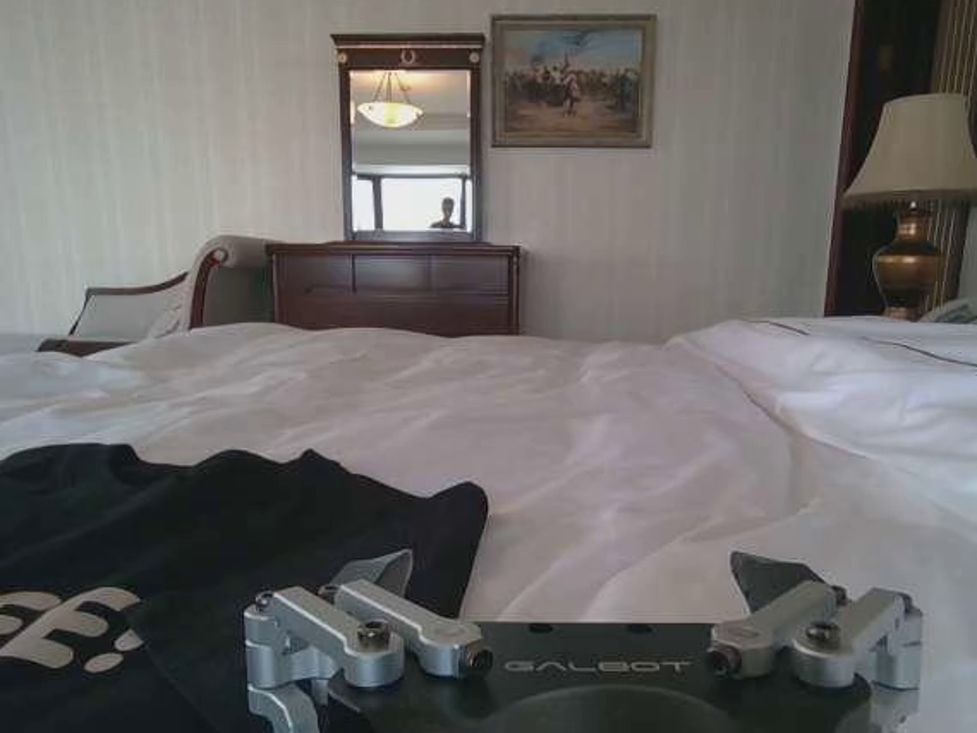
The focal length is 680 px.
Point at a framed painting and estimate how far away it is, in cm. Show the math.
Position in the image: (570, 74)
Edge pixels: (493, 81), (651, 81)
Apparent size = 651 - 493 = 158 px
Actual size ≈ 77.2 cm
Depth = focal length × actual size / apparent size = 680 × 77.2 / 158 = 332.3 cm
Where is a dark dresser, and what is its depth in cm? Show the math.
Position in the image: (443, 289)
Edge pixels: (273, 289), (517, 289)
Apparent size = 517 - 273 = 244 px
Actual size ≈ 111.8 cm
Depth = focal length × actual size / apparent size = 680 × 111.8 / 244 = 311.6 cm
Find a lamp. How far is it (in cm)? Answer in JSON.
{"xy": [921, 163], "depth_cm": 199.6}
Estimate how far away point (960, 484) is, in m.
0.461
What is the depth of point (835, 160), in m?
3.296
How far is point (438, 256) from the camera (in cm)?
300.2
